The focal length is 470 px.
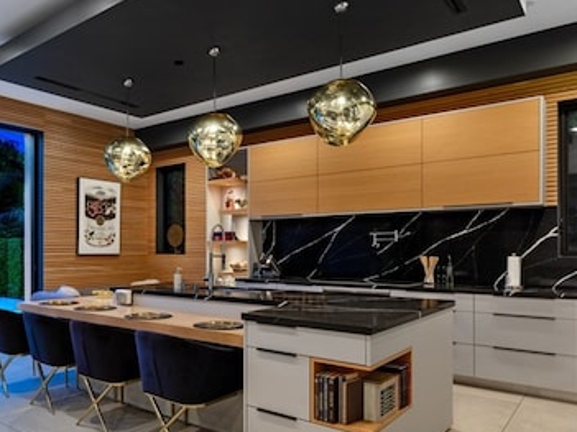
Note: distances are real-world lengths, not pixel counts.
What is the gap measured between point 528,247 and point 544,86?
1443 millimetres

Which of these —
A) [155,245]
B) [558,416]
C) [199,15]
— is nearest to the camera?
[199,15]

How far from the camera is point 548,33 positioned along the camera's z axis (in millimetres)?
4320

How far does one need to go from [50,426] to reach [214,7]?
3014mm

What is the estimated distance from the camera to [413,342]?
2.70 metres

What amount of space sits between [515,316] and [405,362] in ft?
6.25

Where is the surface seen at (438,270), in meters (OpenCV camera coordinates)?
(1.48, 0.57, 5.12)

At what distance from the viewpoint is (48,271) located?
216 inches

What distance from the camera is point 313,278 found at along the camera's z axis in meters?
5.78

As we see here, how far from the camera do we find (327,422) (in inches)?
89.8

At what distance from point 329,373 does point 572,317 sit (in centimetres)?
257

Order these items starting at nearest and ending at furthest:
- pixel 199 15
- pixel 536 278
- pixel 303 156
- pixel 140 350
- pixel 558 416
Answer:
pixel 140 350, pixel 199 15, pixel 558 416, pixel 536 278, pixel 303 156

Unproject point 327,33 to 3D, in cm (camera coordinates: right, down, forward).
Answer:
(25, -133, 360)

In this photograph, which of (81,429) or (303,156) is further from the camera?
(303,156)

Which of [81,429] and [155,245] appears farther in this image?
[155,245]

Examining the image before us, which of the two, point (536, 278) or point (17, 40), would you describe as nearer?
point (17, 40)

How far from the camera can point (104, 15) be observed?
3.05m

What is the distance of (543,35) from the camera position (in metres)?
4.34

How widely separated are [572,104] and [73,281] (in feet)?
18.9

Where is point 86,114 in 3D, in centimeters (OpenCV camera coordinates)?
(-277, -139, 604)

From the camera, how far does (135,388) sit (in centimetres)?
346

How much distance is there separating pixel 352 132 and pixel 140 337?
1835 mm

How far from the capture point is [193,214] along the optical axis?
6615 millimetres
